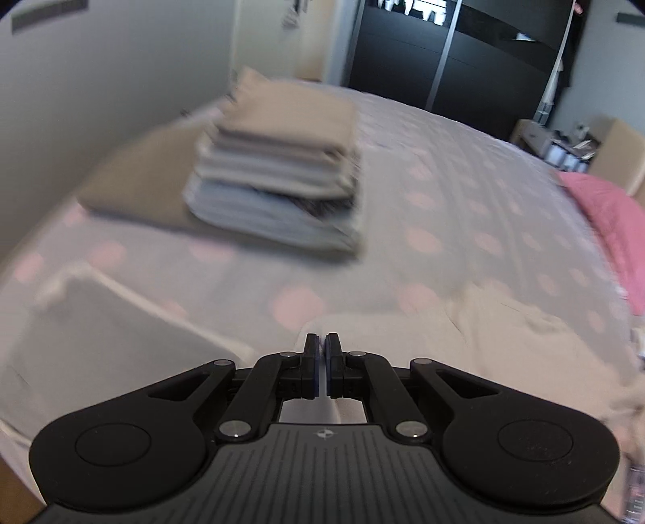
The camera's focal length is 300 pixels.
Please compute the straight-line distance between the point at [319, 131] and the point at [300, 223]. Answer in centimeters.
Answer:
13.2 centimeters.
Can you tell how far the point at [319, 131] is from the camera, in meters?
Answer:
0.336 meters.
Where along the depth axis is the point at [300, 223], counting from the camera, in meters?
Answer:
0.414 meters.
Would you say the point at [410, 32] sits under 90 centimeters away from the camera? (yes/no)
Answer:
No.
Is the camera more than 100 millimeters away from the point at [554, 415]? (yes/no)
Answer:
No.
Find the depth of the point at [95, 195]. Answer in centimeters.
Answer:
42.3 centimeters.
